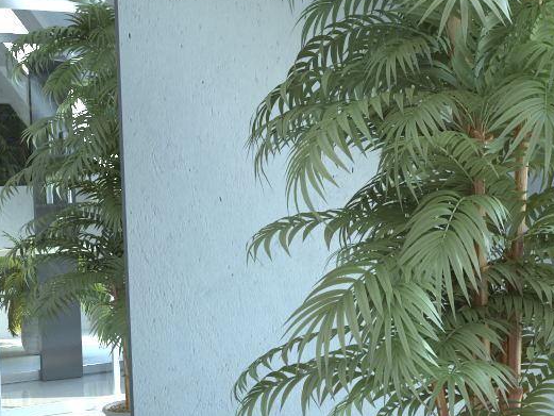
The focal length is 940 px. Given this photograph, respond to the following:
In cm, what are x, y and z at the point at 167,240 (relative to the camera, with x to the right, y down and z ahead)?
(-31, 9, 267)

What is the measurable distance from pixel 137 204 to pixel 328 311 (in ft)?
4.00

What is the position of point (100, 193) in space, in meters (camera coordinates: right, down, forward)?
(-0.49, -0.04, 2.60)

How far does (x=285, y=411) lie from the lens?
9.32ft

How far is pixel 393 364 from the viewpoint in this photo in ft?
4.86

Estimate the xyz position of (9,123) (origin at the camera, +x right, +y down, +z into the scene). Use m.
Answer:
(-0.71, -0.22, 2.48)

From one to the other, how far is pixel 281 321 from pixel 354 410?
0.39m

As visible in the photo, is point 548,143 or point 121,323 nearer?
point 548,143

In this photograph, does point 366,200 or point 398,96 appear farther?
point 366,200

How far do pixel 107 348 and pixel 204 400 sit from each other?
330mm

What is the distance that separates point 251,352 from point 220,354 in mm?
100

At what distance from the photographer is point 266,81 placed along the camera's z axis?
2815mm

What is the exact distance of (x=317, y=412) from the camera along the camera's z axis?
2.89 m

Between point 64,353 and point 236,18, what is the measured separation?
108 centimetres

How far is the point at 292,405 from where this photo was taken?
9.36ft

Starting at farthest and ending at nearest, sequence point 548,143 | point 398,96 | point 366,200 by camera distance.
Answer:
point 366,200, point 398,96, point 548,143

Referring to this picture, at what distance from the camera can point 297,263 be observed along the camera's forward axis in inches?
113

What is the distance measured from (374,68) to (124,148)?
3.46ft

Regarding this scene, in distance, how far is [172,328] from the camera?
2.67 metres

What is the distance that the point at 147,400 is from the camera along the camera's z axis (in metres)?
2.64

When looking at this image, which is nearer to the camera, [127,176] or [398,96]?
[398,96]

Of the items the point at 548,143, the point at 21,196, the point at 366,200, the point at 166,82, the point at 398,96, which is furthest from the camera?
the point at 166,82

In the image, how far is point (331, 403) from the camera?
2.92 metres
